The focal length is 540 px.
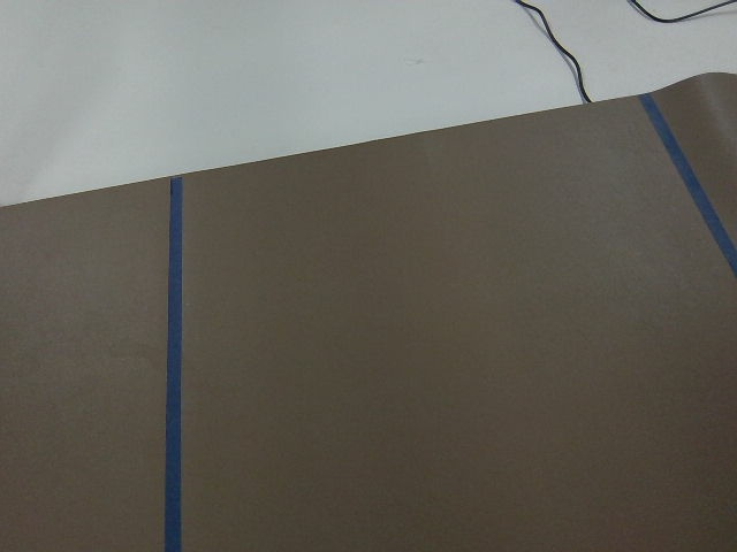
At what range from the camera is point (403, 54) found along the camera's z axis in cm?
64.2

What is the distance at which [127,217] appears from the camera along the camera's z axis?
1.423 feet

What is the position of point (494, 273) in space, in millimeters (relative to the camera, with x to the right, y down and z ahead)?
(91, -4, 388)

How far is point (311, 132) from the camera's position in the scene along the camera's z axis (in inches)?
23.43

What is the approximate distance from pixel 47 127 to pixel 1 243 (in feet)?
0.84

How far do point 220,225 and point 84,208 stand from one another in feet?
0.39

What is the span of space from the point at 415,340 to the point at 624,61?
46.1cm

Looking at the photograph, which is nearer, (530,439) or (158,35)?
(530,439)

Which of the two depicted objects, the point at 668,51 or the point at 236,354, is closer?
the point at 236,354

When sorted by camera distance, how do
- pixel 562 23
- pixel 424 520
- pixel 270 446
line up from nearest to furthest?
1. pixel 424 520
2. pixel 270 446
3. pixel 562 23

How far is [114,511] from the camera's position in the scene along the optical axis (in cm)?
33.3

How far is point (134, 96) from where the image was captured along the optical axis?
640 mm

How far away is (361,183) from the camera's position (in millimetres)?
432

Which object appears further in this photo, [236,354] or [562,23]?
[562,23]

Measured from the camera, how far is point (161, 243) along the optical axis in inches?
16.55

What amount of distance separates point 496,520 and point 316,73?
1.717 feet

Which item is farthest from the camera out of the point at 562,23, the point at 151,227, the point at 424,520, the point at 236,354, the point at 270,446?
the point at 562,23

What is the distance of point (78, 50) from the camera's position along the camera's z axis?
68.5 centimetres

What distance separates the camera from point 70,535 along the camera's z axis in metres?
0.33

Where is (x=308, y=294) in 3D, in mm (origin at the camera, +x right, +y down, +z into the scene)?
(-45, 12, 391)

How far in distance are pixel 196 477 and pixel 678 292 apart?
34.6 cm

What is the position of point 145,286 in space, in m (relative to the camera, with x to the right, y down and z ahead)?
(-0.168, 0.006, 0.404)

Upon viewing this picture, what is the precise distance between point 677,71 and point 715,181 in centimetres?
26.1
